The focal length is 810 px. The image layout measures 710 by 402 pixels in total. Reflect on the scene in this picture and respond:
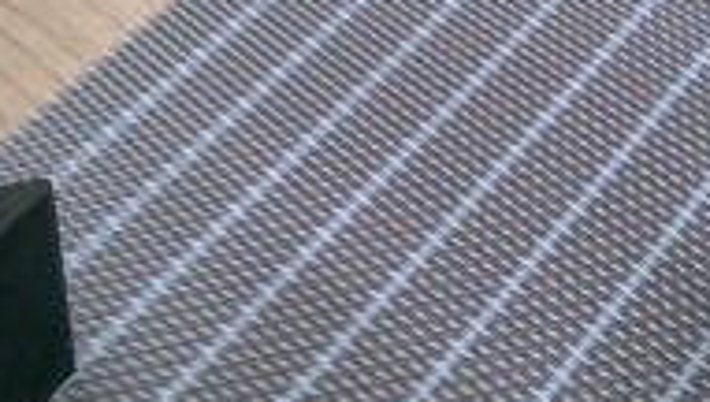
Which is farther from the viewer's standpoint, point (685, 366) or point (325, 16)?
point (325, 16)

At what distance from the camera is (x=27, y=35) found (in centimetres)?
14.1

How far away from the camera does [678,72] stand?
0.421 ft

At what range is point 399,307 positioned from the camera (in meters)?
0.115

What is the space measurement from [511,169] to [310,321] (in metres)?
0.038

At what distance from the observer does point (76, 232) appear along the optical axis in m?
0.124

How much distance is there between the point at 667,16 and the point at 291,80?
0.210ft

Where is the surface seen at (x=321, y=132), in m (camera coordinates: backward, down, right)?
(-0.128, -0.011, -0.005)

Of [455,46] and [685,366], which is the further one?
[455,46]

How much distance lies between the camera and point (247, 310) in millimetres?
117

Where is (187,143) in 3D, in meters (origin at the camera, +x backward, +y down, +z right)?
(-0.129, -0.009, -0.026)

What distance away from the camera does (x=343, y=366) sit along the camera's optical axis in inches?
4.43

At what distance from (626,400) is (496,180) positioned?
0.036 meters

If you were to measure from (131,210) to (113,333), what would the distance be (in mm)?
19

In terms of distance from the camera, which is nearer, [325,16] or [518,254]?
[518,254]

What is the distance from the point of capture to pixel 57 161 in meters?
0.130

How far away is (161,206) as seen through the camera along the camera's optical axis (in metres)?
0.125
